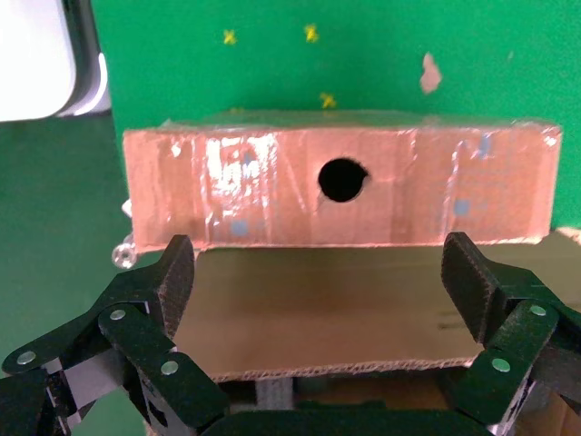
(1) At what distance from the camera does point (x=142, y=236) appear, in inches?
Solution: about 7.1 inches
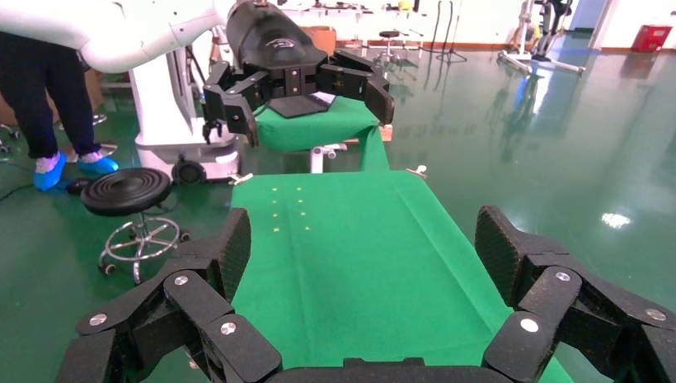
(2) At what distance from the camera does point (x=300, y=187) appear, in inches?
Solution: about 38.4 inches
